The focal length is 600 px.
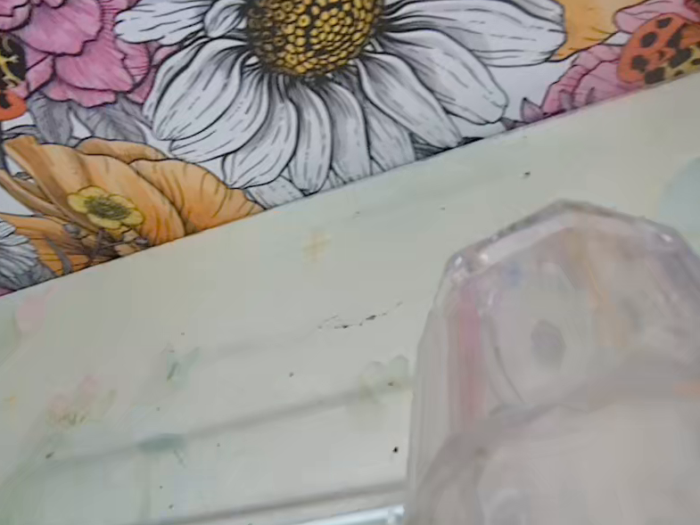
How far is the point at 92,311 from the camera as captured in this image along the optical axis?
0.588 metres

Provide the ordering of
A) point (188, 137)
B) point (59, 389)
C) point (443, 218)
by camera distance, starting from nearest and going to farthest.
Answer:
point (443, 218) < point (188, 137) < point (59, 389)

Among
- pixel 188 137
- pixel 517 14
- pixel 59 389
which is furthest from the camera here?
pixel 59 389

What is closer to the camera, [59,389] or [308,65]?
[308,65]

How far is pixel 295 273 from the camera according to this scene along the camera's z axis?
48.4cm

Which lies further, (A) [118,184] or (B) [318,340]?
(A) [118,184]

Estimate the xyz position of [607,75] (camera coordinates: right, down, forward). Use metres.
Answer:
(0.189, -0.126, 0.433)

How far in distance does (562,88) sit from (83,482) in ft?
1.530

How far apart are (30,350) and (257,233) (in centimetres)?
26.1

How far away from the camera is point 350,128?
49.0cm

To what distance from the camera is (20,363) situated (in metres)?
0.601

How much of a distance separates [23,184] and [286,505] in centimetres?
37.5

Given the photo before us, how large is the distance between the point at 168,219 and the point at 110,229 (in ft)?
0.213

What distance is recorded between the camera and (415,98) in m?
0.462

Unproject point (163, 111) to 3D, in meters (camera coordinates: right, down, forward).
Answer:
(-0.143, -0.107, 0.491)

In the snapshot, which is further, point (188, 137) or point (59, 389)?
point (59, 389)

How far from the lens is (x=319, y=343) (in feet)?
1.434

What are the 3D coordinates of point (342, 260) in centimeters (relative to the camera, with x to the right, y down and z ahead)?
(-0.4, 0.1, 46.8)

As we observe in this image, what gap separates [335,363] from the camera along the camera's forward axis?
16.61 inches

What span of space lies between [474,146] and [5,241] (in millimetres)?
480

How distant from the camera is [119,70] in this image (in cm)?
46.2

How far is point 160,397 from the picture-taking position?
19.22 inches

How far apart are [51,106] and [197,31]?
0.144 metres
